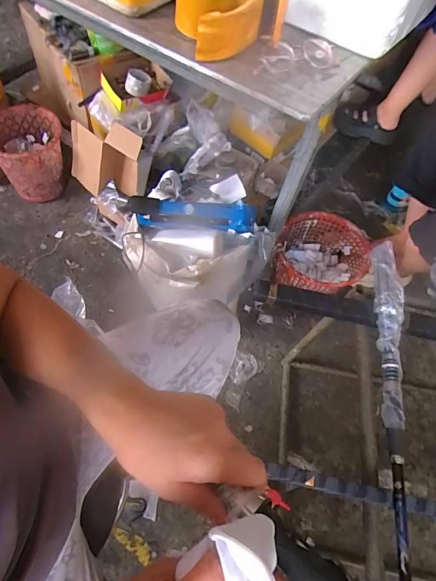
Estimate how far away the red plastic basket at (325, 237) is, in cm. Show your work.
Endpoints: (274, 252), (370, 252)
True size ≈ 30.8 cm
Size in pixels = 370 - 274 = 96 px
Focal length ≈ 350 px
Distance from the camera = focal length * true size / size in pixels = 350 * 30.8 / 96 = 112.3 cm
